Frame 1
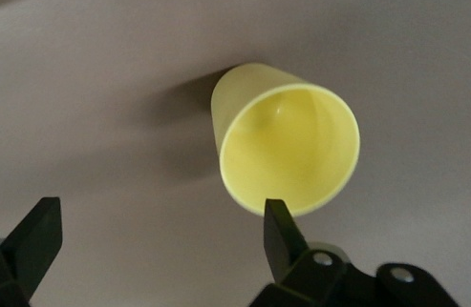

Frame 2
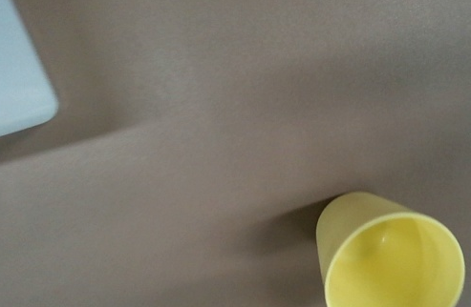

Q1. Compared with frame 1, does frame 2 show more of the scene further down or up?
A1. up

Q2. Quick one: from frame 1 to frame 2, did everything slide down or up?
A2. down

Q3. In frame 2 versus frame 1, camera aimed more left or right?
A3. left

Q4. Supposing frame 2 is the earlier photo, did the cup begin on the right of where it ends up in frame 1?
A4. yes

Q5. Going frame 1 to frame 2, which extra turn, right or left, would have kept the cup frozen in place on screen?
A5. right

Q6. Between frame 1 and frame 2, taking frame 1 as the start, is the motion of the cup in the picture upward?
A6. no

